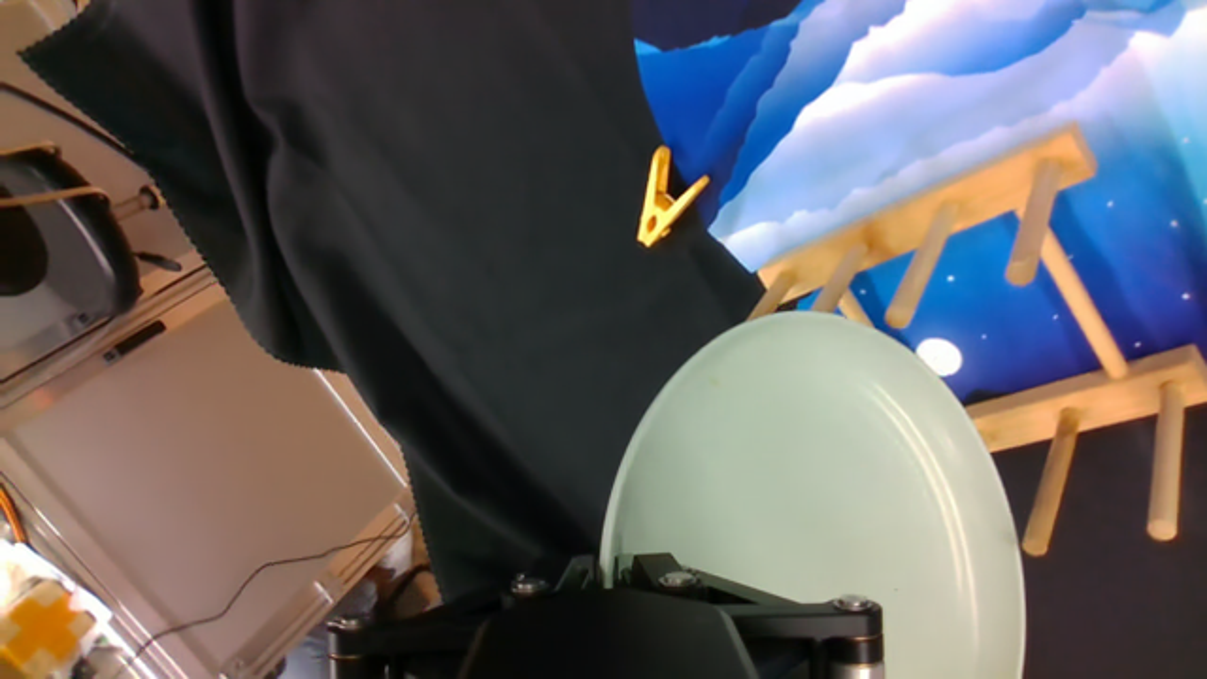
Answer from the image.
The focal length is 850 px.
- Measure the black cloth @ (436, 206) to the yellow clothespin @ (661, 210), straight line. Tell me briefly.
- It's about 6.8 inches.
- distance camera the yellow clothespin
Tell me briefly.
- 17.9 inches from the camera.
